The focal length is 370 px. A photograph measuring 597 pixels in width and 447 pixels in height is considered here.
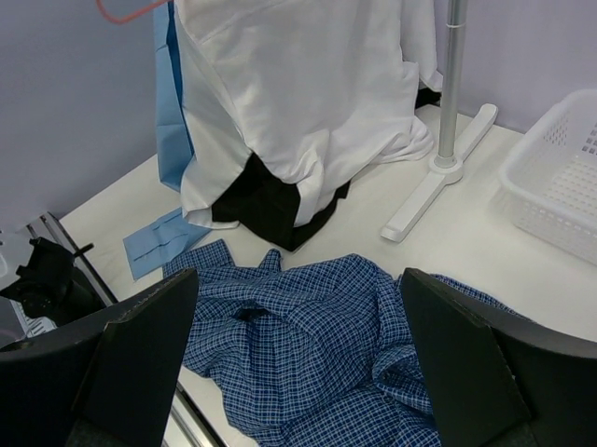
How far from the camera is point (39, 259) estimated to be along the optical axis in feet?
1.597

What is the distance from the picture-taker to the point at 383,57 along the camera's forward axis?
2.082 ft

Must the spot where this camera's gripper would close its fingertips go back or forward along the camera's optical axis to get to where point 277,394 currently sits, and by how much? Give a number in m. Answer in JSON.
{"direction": "forward", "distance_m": 0.243}

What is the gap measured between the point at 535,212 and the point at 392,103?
339mm

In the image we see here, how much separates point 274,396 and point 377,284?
0.176 m

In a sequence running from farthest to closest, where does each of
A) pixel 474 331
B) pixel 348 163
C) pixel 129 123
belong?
pixel 129 123 → pixel 348 163 → pixel 474 331

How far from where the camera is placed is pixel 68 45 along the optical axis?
65.9 cm

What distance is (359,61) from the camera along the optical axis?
635 millimetres

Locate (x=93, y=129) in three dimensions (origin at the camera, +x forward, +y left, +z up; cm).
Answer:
(75.9, 43.8, 20.5)

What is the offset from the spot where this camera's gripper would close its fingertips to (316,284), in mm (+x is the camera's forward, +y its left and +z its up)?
(317, -20, -53)

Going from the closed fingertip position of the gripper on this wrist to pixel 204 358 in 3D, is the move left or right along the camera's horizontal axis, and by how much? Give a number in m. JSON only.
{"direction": "left", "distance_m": 0.114}

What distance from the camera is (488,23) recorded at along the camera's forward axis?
61.2cm

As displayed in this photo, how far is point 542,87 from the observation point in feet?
2.024

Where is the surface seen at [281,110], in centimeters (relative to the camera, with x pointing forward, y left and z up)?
(53.7, 3.1, 17.3)

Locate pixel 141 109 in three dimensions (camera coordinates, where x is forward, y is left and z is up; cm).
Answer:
(80.6, 35.8, 26.3)

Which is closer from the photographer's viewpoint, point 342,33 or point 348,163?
point 342,33

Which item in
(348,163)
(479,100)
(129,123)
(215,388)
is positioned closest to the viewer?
(215,388)

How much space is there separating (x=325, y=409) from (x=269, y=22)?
1.589ft

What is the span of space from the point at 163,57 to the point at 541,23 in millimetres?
578

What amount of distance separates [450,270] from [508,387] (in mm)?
481

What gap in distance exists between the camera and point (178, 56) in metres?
0.531

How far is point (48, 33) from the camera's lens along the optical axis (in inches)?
24.88

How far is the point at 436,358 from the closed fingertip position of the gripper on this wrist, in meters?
0.060

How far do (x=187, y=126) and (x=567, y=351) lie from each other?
60.4cm

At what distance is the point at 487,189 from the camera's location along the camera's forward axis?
0.603 metres

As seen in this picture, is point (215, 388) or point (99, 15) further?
point (99, 15)

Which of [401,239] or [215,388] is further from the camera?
[401,239]
